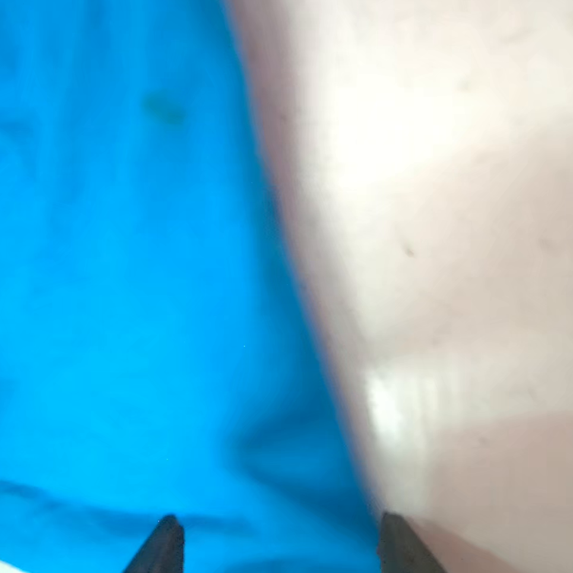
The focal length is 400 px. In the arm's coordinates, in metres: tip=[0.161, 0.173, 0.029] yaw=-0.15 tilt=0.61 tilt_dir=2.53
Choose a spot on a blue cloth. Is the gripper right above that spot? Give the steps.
Blue cloth: pixel (75, 263)
Where the gripper would land: (311, 490)
Offset right in the image ≈ -0.062 m
Offset up in the image ≈ 0.057 m
Image right, in the arm's axes = (cos(yaw), sin(yaw)) = (cos(-0.15), sin(-0.15)) = (0.989, -0.149)
Image up, in the arm's axes = (-sin(yaw), cos(yaw)) = (0.149, 0.989)
Move = offset right · image right + offset up · image up = -0.062 · (0.989, -0.149) + 0.057 · (0.149, 0.989) = (-0.053, 0.066) m
New position = tip + move = (0.161, 0.173) + (-0.053, 0.066) = (0.108, 0.239) m
Distance to move = √((-0.053)² + 0.066²) = 0.085 m
Lined up (within 0.02 m)? 0.085 ≥ 0.02, so no
